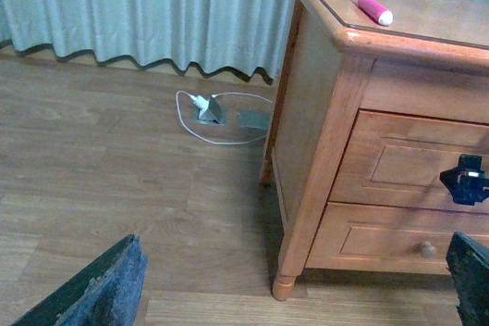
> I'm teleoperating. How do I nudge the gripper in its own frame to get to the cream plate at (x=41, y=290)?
I'd need a view that shows the cream plate, and this one doesn't.
